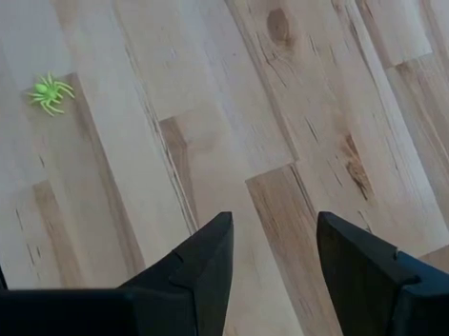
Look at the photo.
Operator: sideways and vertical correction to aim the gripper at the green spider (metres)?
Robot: Left by 0.158 meters and up by 0.031 meters
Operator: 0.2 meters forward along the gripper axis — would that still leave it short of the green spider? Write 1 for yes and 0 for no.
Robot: 0
